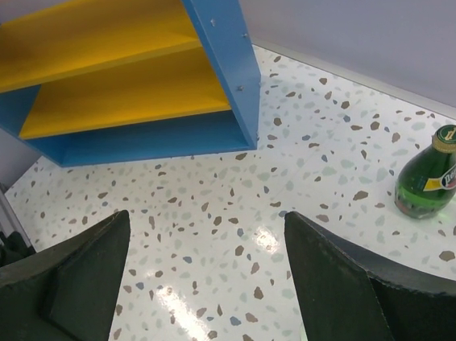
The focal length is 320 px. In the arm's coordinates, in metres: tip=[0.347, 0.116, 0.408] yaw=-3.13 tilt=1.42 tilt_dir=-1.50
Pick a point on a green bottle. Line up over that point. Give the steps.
Green bottle: at (427, 182)
Where the gripper would land: (301, 319)
Error right in the picture ≈ 0.183 m
Error up in the picture ≈ 0.132 m
Picture right, in the arm's axes = (cos(yaw), sin(yaw)) = (cos(-3.13), sin(-3.13)) = (-1.000, -0.012)
Picture up, in the arm's axes = (-sin(yaw), cos(yaw)) = (0.012, -1.000)
Move = error right × picture right + error up × picture up = 0.183 × (-1.000, -0.012) + 0.132 × (0.012, -1.000) = (-0.181, -0.134) m
Target = tip + move = (0.347, 0.116) + (-0.181, -0.134) = (0.166, -0.018) m
Length of the move = √((-0.181)² + (-0.134)²) = 0.225 m
Already lined up (within 0.02 m)? 0.225 ≥ 0.02, so no
